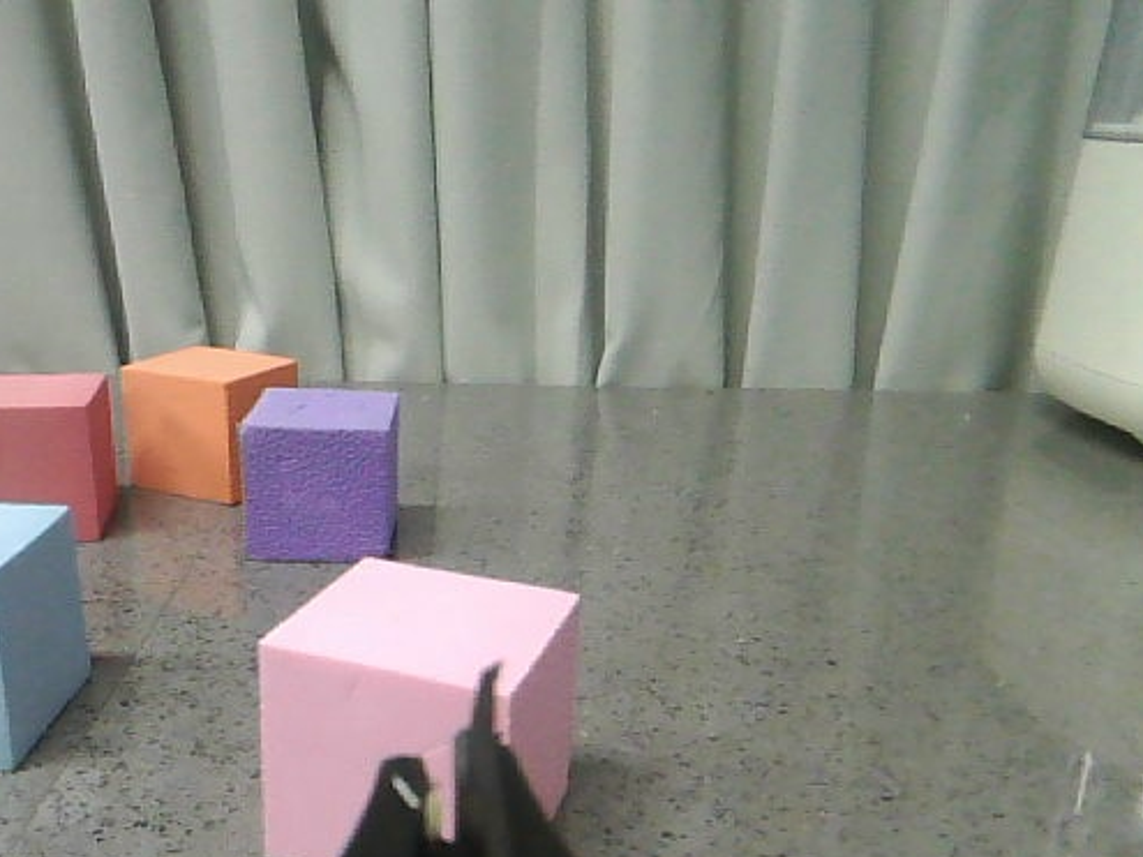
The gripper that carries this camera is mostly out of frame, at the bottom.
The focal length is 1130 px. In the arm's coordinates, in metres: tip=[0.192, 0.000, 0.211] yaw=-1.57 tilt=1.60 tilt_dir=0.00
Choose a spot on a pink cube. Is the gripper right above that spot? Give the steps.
Pink cube: at (416, 712)
Going straight down, the gripper lands: below the image
Error right in the image ≈ -0.009 m
Error up in the image ≈ 0.124 m
Image right, in the arm's axes = (cos(yaw), sin(yaw)) = (cos(-1.57), sin(-1.57)) = (0.001, -1.000)
Image up, in the arm's axes = (-sin(yaw), cos(yaw)) = (1.000, 0.001)
Move = error right × image right + error up × image up = -0.009 × (0.001, -1.000) + 0.124 × (1.000, 0.001) = (0.124, 0.009) m
Target = tip + move = (0.192, 0.000) + (0.124, 0.009) = (0.316, 0.009) m
Distance to move = √(0.124² + 0.009²) = 0.124 m
Lined up (within 0.02 m)? 0.124 ≥ 0.02, so no
